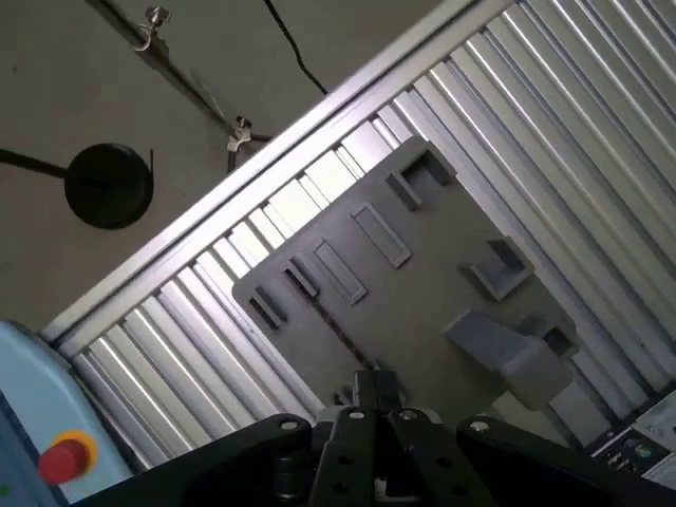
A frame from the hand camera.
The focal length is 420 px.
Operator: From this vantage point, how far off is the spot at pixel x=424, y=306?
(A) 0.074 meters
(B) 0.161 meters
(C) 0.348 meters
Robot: (C) 0.348 meters
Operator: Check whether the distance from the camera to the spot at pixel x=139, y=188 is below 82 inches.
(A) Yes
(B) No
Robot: (A) Yes
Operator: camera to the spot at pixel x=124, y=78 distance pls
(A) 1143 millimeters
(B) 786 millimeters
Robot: (A) 1143 millimeters
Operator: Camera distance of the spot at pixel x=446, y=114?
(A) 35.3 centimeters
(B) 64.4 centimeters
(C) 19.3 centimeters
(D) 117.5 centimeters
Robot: (A) 35.3 centimeters
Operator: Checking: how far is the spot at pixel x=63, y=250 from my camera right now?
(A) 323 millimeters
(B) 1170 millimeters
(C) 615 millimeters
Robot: (B) 1170 millimeters
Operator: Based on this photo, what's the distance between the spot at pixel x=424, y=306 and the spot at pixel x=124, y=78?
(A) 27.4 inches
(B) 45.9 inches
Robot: (B) 45.9 inches
